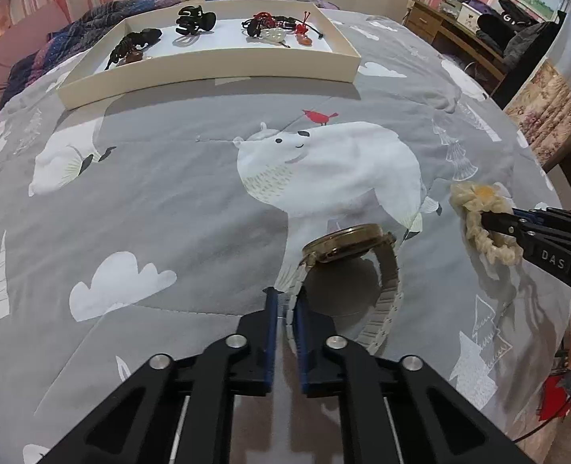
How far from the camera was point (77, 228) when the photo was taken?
127mm

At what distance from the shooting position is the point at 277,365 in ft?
0.37

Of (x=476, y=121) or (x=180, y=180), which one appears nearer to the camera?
(x=180, y=180)

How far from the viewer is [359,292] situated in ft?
0.44

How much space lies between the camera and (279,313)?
12.3cm

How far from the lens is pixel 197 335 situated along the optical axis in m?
0.12

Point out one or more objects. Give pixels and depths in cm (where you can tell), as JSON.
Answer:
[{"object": "tray", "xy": [221, 69], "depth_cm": 19.2}, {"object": "desk", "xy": [457, 31]}, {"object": "watch", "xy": [349, 275], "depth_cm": 13.8}, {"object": "scrunchie", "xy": [476, 223], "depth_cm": 15.4}, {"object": "bed", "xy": [189, 203], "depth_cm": 14.4}]

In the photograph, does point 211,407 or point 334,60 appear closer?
point 211,407

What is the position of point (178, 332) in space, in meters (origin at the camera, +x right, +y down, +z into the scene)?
(-0.056, 0.053, 0.114)

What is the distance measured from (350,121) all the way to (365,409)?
0.21 meters

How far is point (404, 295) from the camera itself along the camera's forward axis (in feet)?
0.45

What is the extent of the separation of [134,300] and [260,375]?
92 mm

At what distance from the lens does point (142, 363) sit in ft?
0.34

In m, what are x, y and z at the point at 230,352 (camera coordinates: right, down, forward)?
(-0.018, 0.039, 0.071)

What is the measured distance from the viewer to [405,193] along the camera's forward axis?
0.17 m

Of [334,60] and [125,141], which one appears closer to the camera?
[125,141]

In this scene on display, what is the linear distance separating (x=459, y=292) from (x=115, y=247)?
23.4cm
